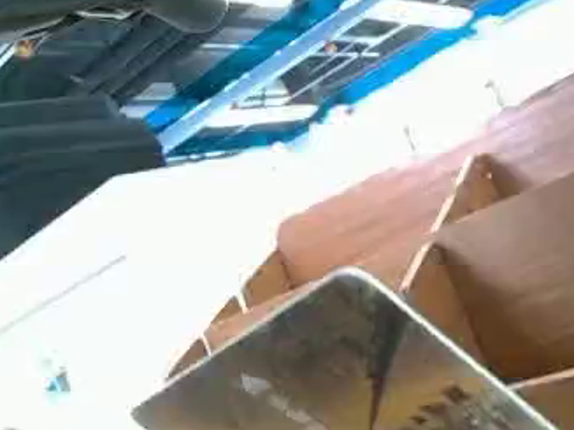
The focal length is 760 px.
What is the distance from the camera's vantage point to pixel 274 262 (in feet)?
0.937

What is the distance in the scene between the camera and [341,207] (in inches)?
10.90

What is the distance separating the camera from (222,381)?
98 millimetres

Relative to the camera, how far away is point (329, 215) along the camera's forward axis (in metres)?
0.279

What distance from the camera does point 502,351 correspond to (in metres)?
0.197

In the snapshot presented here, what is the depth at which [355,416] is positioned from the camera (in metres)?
0.093

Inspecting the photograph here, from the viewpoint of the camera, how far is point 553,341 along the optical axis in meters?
0.189

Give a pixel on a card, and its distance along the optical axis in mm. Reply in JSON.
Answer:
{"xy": [383, 422], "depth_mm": 92}

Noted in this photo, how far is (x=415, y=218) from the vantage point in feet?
0.866
